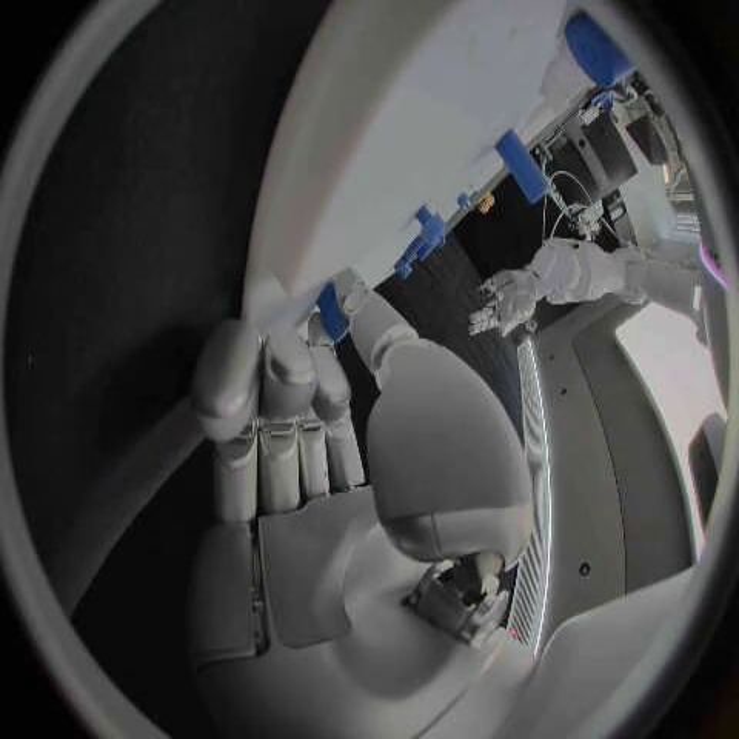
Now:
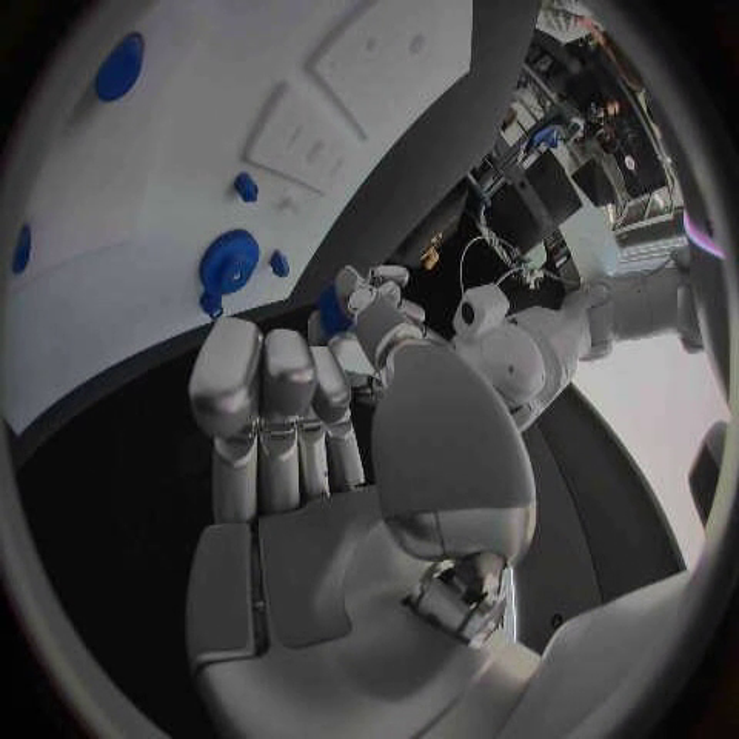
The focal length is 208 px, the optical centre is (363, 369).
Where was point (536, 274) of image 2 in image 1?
[592, 227]
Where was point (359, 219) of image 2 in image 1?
hidden
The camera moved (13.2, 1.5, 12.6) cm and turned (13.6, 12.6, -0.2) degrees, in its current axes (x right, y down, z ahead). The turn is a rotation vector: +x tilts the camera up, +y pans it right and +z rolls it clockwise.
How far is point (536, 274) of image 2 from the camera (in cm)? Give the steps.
In image 1: (592, 227)
Lens distortion: too large to triangulate
Estimated depth ≈ 139.9 cm
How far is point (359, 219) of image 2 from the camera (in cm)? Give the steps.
In image 1: hidden, so can't triangulate
Estimated depth ≈ 31.5 cm
